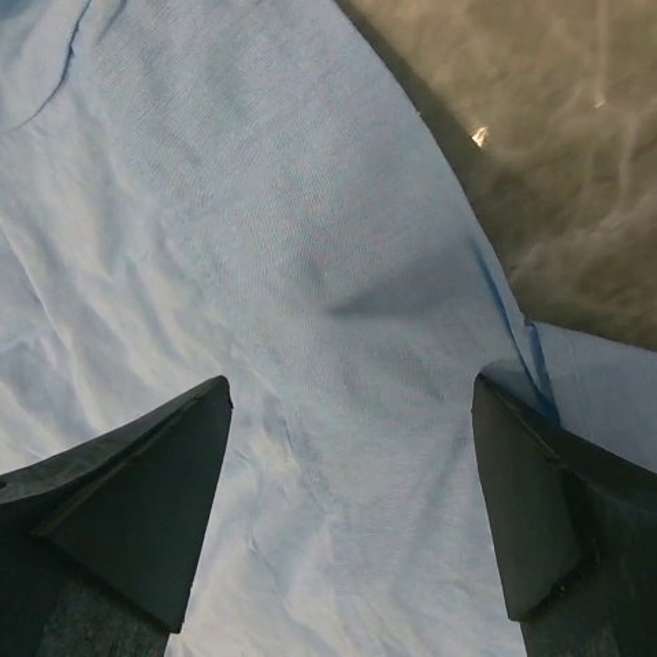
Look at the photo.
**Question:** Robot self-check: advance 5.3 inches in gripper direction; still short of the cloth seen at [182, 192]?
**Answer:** no

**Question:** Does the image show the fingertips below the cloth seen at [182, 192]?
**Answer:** yes

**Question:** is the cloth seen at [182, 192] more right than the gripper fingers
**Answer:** no

